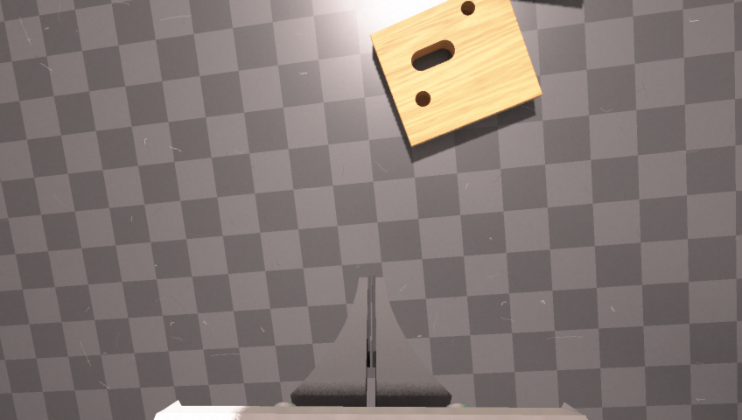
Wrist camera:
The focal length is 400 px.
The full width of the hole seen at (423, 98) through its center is 0.010 m.
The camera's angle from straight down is 9 deg.
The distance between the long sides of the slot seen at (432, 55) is 0.014 m.
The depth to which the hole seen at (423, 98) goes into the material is 0.016 m.
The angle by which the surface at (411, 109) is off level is 0 deg.
